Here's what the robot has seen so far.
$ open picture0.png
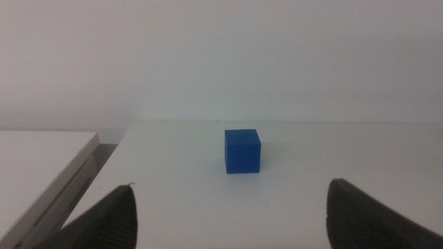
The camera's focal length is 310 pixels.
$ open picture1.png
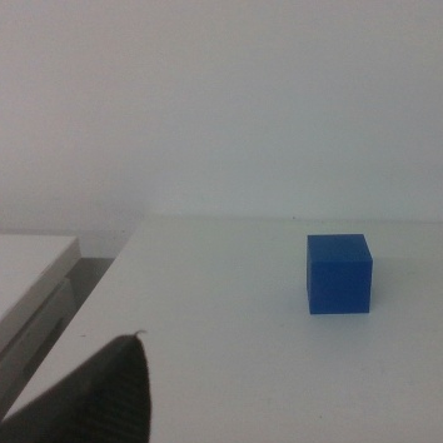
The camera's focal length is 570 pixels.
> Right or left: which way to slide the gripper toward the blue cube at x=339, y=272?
Pretty sure it's right.
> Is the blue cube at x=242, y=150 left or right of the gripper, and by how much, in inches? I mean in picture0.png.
Probably 1.0 inches right.
